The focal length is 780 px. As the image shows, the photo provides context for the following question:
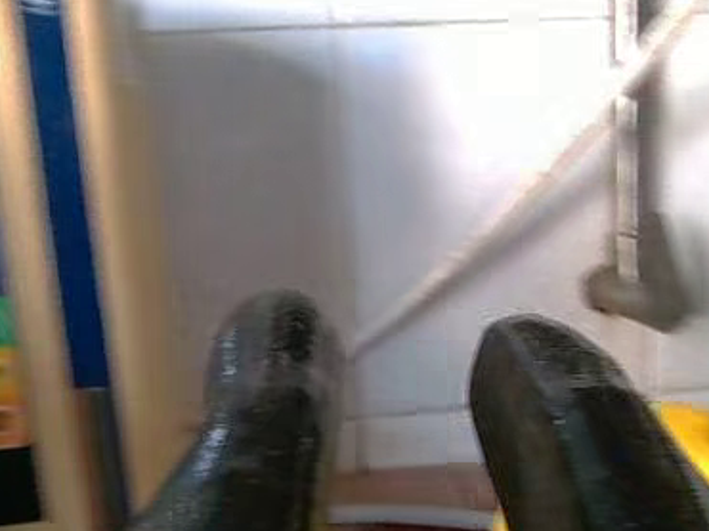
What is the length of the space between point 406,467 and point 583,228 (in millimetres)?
190

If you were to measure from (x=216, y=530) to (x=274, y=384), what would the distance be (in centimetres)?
1.8

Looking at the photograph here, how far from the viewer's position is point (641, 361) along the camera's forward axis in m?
0.501

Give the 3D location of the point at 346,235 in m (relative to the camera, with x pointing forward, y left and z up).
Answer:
(0.474, 0.005, 0.018)

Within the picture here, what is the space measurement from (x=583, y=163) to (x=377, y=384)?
189 mm

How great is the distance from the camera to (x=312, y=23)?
1.525ft

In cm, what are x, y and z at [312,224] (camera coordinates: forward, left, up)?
(47.1, 2.6, 2.5)

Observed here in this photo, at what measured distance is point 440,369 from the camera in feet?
1.597

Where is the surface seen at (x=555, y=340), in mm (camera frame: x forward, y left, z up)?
(88, -23, -9)

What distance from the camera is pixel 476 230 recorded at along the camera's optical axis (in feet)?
1.574

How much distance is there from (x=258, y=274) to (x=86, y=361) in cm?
18.3

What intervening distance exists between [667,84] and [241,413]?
480 millimetres

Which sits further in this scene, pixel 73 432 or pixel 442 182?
pixel 442 182

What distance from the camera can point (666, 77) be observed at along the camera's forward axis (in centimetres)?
48.4

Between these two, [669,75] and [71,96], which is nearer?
[71,96]

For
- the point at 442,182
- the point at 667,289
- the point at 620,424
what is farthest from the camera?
the point at 442,182

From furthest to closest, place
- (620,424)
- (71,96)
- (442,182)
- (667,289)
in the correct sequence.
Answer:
(442,182) > (667,289) > (71,96) > (620,424)

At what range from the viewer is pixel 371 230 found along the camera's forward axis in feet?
1.558

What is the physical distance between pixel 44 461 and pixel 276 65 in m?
0.267

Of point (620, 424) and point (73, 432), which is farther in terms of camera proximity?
point (73, 432)

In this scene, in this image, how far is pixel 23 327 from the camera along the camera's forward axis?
289 mm

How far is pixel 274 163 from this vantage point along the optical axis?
467mm

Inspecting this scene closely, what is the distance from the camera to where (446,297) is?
0.482 m
